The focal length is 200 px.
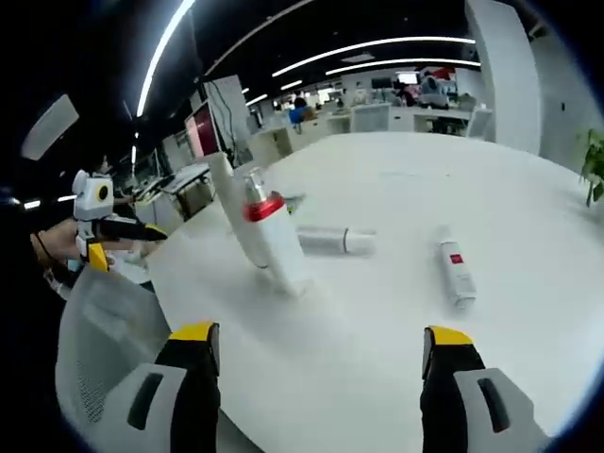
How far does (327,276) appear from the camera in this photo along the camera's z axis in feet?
0.866

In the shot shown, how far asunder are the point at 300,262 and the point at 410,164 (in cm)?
46.7

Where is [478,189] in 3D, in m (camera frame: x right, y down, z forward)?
(0.375, -0.107, 0.331)

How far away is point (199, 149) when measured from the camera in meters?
0.762

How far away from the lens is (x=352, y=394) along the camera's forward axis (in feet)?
0.451

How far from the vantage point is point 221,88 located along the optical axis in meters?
3.411

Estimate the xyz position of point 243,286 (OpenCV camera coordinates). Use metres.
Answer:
(-0.110, 0.077, 0.285)

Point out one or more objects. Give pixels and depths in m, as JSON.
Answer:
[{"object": "white bottle", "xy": [330, 241], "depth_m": 0.286}, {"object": "red label", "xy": [457, 259], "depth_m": 0.188}, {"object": "tube", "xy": [233, 209], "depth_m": 0.213}, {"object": "red-collared bottle", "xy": [271, 233], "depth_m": 0.189}]

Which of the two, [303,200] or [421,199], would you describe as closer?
[421,199]

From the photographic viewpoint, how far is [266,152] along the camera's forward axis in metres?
3.644

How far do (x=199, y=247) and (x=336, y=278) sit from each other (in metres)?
0.344

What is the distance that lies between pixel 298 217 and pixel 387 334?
0.287 meters

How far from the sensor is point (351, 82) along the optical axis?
438.8 centimetres

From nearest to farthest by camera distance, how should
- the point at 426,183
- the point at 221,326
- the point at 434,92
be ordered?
1. the point at 221,326
2. the point at 426,183
3. the point at 434,92

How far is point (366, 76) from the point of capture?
4.133 meters

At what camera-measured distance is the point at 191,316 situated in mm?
253

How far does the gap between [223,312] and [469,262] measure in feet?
1.154

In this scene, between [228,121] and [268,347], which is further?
[228,121]
